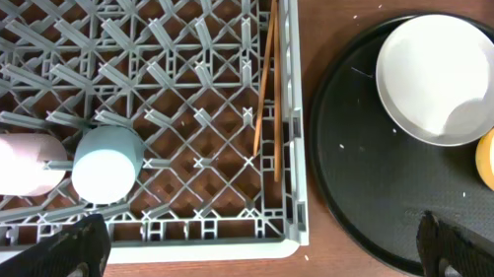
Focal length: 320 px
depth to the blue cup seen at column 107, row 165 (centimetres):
31.2
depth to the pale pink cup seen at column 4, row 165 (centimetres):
31.1
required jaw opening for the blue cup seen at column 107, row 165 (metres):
0.062
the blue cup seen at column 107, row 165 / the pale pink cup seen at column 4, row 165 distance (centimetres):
10.2
